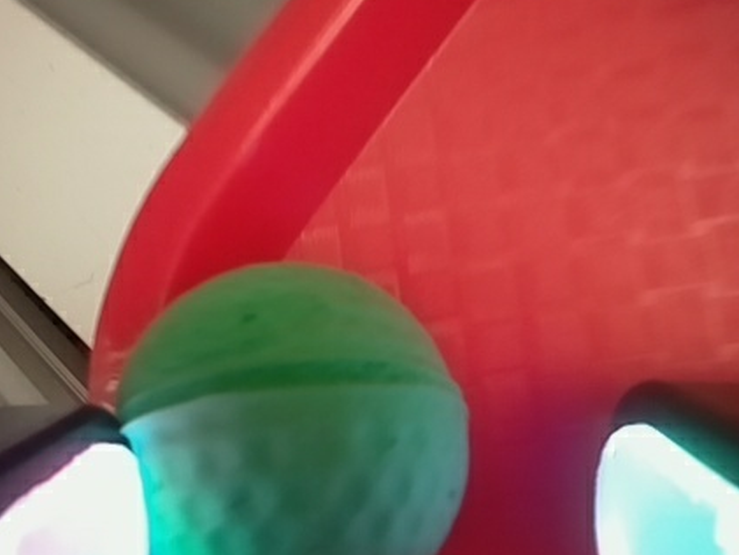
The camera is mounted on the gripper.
The camera is separated from the surface at <487, 527> by 8 centimetres.
The surface at <701, 225> lies at roughly 8 centimetres from the camera.
The depth of the surface at <617, 129> is 8 centimetres.
Straight-line distance, the surface at <576, 331> to the surface at <617, 129>: 3 centimetres.
Of the surface at <20, 227> and the surface at <703, 50>, nearest the camera position is the surface at <703, 50>.
